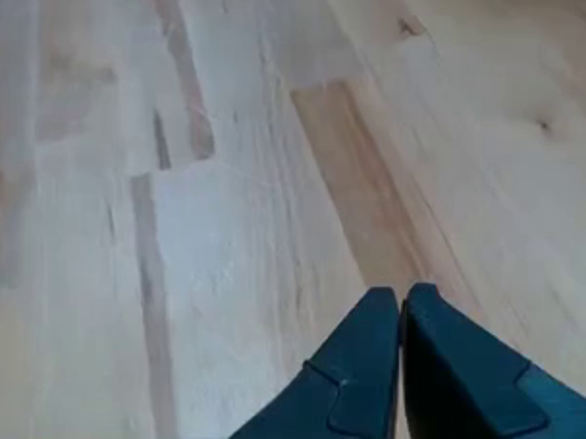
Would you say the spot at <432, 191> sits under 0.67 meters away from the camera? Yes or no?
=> yes
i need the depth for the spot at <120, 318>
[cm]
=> Approximately 25.3 centimeters.
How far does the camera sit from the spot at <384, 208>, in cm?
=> Depth: 27.1 centimeters.
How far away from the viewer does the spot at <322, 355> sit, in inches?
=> Close to 3.0 inches.
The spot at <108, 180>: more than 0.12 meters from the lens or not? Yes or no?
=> yes
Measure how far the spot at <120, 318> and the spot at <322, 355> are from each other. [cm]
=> About 19.1 centimeters, straight-line.
